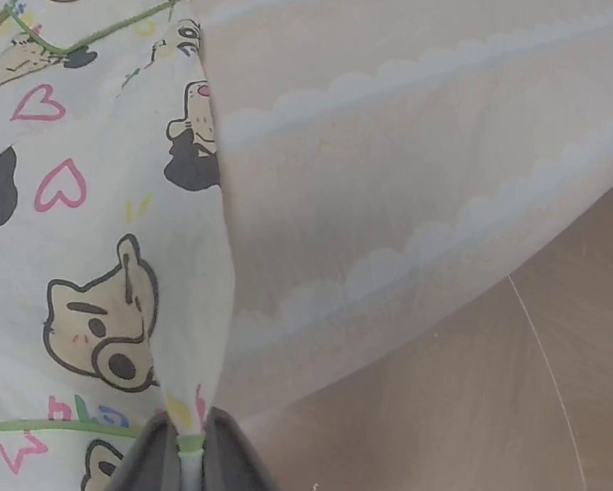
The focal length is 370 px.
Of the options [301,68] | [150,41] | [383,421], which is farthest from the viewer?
[383,421]

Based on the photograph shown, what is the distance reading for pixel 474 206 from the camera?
0.169 meters

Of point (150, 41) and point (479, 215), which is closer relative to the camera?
point (150, 41)

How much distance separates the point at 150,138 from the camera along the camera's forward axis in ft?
0.382

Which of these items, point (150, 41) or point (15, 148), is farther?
point (150, 41)

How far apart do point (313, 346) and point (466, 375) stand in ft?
1.849

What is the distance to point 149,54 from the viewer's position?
0.444ft

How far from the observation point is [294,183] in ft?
0.477

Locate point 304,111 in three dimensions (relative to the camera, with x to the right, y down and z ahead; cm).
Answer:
(0.1, -5.8, 15.7)

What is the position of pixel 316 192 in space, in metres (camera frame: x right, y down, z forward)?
(0.004, -0.021, 0.147)

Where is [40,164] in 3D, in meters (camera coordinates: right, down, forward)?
(-0.095, -0.030, 0.107)

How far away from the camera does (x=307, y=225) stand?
0.142 m

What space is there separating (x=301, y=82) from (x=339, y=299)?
0.096 metres

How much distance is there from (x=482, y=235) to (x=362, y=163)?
0.066 m

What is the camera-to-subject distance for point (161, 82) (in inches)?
5.01

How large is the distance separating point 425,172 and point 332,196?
0.046 m

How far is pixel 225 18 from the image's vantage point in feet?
0.554

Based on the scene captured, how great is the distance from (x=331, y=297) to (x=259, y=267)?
0.030 metres

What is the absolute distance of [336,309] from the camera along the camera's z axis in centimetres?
14.1

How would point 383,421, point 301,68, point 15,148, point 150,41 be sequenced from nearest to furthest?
1. point 15,148
2. point 150,41
3. point 301,68
4. point 383,421

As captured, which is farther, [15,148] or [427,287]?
[427,287]

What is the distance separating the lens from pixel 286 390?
5.45 inches

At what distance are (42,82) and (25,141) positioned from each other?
0.105 feet
